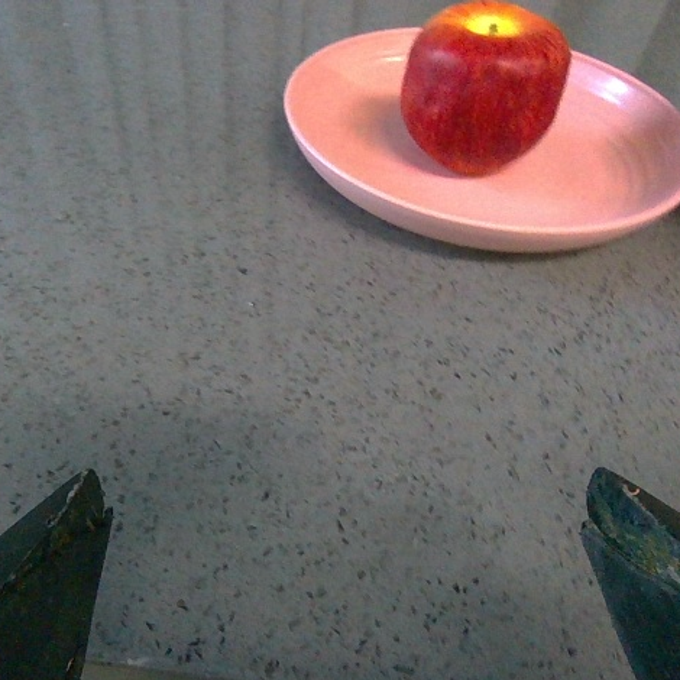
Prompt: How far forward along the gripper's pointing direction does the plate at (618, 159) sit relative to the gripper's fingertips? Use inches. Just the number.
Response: 8.8

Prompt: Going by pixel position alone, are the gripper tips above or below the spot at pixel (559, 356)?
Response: below

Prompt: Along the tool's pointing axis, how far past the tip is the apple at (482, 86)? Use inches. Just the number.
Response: 7.2

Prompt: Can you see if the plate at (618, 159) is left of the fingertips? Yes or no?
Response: no

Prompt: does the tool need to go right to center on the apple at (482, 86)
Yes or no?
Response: yes

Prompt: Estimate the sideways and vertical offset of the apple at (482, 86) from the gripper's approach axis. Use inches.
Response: right 2.9 and up 1.9

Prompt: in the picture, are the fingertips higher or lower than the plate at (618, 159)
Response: lower

